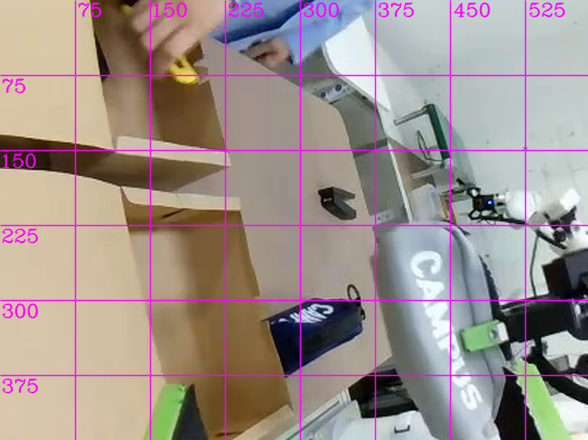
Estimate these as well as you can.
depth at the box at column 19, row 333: 28 centimeters.
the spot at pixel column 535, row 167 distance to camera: 327 centimeters.
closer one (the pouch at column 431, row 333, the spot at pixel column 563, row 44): The pouch at column 431, row 333.
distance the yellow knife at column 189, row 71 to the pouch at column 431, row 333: 39 centimeters.
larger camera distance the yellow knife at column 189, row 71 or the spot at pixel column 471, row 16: The spot at pixel column 471, row 16.
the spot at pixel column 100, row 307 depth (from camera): 35 centimeters.
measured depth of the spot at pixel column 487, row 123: 344 centimeters.
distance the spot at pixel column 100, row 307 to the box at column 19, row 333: 8 centimeters.
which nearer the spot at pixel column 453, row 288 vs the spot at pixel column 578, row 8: The spot at pixel column 453, row 288.
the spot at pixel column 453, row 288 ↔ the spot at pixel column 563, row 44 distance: 349 centimeters.
